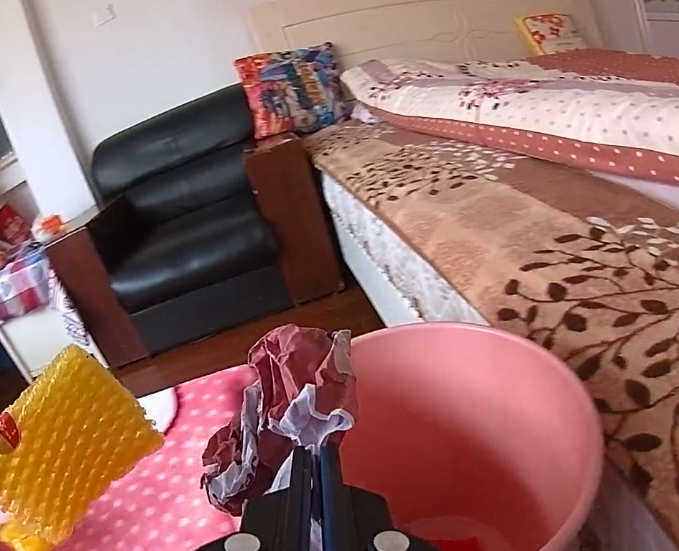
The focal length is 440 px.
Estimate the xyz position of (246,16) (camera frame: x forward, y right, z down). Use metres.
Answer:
(1.690, -0.385, -1.162)

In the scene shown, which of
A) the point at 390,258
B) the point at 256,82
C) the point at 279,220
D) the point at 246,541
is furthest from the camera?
the point at 256,82

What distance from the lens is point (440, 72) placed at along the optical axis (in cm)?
140.4

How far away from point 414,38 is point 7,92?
6.016 ft

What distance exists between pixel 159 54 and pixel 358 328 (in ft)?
4.882

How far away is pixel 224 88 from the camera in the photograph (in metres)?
1.749

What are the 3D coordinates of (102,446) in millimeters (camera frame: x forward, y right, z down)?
(137, -87, 60)

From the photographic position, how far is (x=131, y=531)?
9.93 inches

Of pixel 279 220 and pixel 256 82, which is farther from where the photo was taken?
pixel 256 82

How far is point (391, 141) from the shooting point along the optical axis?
1104mm

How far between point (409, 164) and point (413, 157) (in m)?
0.046

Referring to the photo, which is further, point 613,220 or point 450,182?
point 450,182

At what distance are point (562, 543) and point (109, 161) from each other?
196.0cm

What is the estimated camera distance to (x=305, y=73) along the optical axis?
1.627 metres

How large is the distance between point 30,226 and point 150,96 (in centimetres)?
87.9

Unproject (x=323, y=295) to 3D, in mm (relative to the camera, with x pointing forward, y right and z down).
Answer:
(1490, -53, 68)

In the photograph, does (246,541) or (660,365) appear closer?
(246,541)

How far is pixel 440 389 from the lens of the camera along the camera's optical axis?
0.338 m

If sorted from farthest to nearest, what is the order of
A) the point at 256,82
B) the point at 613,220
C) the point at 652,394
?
the point at 256,82
the point at 613,220
the point at 652,394

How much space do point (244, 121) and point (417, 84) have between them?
0.781 metres

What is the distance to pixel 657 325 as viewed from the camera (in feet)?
0.912

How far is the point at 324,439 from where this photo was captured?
0.405 ft

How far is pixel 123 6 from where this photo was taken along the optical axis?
1.566 m
